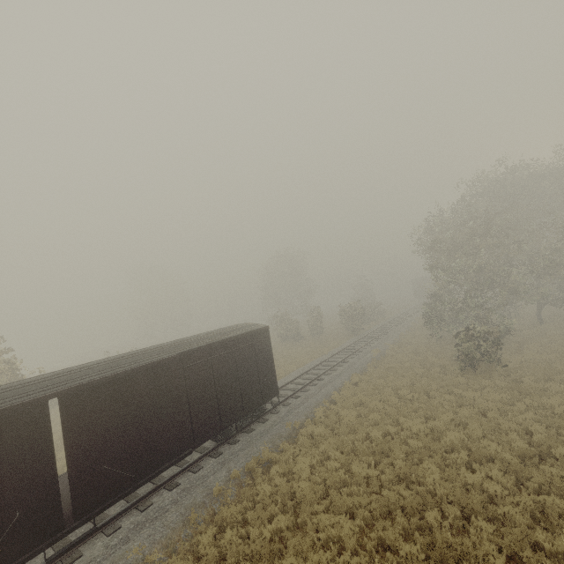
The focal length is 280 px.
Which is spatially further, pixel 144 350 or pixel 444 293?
pixel 444 293

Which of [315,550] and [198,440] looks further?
[198,440]

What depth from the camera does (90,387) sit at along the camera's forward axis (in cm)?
823

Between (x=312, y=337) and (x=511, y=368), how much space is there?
880 inches

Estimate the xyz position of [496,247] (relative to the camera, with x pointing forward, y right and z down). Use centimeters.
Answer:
(2061, 1568, -254)

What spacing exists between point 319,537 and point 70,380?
8487 millimetres

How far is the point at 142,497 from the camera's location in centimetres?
976

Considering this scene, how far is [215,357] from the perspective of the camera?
39.3ft

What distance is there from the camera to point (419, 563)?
22.3 ft

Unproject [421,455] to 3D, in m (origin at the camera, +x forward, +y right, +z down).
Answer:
(10.43, 5.17, 6.40)

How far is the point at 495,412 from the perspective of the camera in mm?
12164

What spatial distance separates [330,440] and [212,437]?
16.0 ft

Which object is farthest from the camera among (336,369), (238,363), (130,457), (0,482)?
(336,369)

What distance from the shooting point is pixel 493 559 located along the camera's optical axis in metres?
6.23

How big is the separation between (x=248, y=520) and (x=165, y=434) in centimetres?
386

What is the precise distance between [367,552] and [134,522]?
23.3 ft

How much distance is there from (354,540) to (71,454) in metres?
7.94

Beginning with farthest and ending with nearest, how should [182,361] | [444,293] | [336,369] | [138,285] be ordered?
[138,285] → [444,293] → [336,369] → [182,361]

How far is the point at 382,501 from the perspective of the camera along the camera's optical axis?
8.48 metres

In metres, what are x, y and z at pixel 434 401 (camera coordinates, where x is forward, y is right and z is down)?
(14.29, 7.75, 6.05)

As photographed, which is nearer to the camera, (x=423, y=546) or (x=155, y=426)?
(x=423, y=546)

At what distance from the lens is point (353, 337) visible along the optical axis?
111 ft
